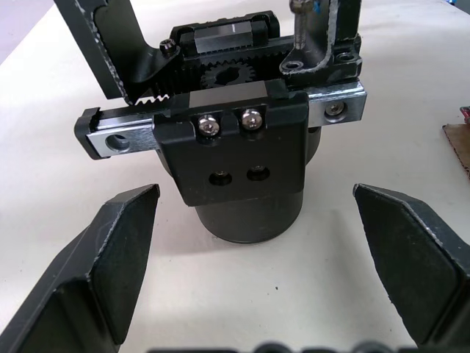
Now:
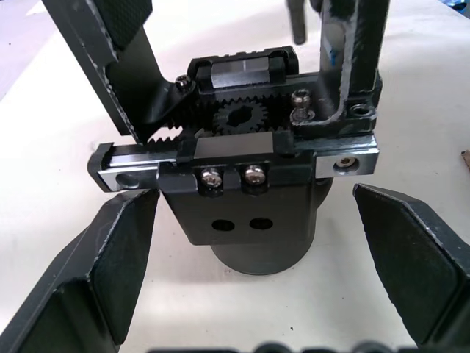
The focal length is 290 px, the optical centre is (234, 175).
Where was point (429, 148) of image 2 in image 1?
[412, 123]
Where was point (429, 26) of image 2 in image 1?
[414, 12]
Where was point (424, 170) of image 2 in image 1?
[407, 144]
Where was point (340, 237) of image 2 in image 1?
[326, 206]
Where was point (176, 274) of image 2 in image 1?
[164, 243]
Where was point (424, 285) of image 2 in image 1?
on the gripper
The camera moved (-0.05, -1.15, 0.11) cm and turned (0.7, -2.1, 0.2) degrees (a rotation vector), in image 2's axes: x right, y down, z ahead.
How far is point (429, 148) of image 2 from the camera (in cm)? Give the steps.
Match in image 1: (412, 123)
Lens distortion: small
Corrected for the turn = (412, 123) rotated by (-0.7, 2.1, -0.2) degrees = (426, 125)
Disparity in y = 125 - 148 = -23 px
Pixels from centre = 125 - 175 = -50 px
Depth = (focal length * move down - pixels from centre * move ahead) / disparity = (290 * (-1.15) - (-50) * 0.11) / (-23) = (-333.5 - (-5.5)) / (-23) = -328 / (-23) = 14.3 cm
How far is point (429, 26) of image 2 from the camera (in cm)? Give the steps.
Match in image 1: (414, 12)
Lens distortion: too large to triangulate
Depth by eye: about 21.7 cm
